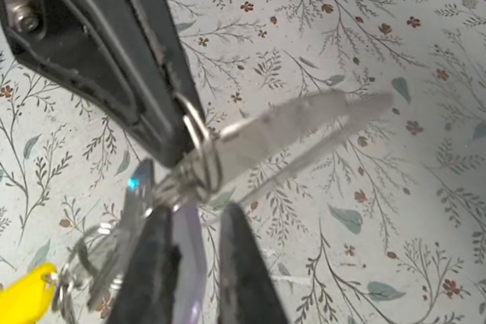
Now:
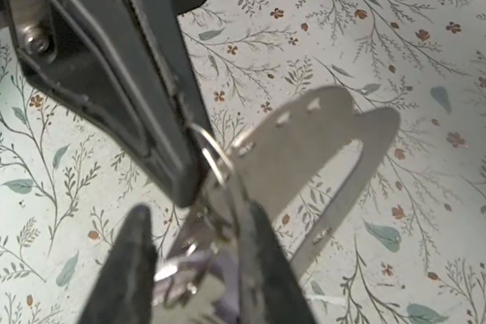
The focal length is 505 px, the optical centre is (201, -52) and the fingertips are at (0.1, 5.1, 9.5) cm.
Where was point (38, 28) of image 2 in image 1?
[28, 8]
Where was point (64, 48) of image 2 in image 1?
[53, 26]
